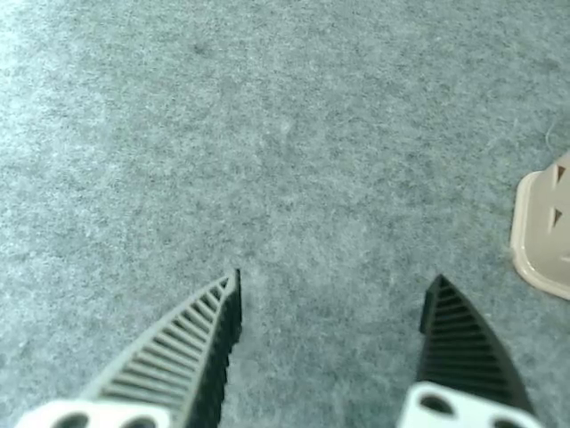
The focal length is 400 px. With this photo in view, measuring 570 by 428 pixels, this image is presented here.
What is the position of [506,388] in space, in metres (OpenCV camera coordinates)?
(0.045, 0.035, 0.080)

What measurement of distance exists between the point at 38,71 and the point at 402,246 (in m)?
0.194

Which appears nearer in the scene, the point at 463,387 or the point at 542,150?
the point at 463,387

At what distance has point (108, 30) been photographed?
214 millimetres

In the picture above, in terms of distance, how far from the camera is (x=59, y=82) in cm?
19.9

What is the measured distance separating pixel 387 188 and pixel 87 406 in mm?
157

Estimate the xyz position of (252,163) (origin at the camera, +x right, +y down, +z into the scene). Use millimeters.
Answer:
(-11, -22, 192)

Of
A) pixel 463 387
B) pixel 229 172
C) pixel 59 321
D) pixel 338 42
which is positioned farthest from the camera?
pixel 338 42

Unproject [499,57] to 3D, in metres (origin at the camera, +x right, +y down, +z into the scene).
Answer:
(0.130, -0.089, 0.237)

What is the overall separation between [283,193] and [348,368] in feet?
0.259

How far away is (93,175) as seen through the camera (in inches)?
7.14

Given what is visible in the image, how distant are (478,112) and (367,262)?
109 millimetres

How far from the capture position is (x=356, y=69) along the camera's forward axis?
0.726 ft

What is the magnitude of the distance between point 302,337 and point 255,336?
0.019 meters

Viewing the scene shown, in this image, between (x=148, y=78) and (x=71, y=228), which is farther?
(x=148, y=78)

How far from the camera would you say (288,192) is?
0.188 m

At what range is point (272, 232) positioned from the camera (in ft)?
0.588

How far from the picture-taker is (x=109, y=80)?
0.202 metres

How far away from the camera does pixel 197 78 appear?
0.208 meters

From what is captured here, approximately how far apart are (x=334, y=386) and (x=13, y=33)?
229 millimetres

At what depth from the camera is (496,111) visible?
8.67 inches

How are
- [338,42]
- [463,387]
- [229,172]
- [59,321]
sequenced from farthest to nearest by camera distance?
[338,42] → [229,172] → [59,321] → [463,387]

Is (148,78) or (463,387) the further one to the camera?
(148,78)
